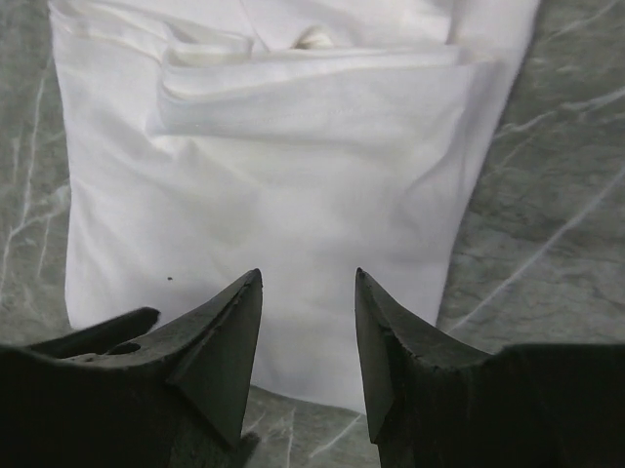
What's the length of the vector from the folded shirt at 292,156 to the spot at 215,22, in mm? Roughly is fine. 78 mm.
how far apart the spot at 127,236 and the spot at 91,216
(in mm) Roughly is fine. 26 mm.
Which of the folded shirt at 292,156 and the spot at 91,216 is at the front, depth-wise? The folded shirt at 292,156.
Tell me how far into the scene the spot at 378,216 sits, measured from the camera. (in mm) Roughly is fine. 212 mm.
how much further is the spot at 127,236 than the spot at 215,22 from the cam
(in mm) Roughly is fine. 63 mm.
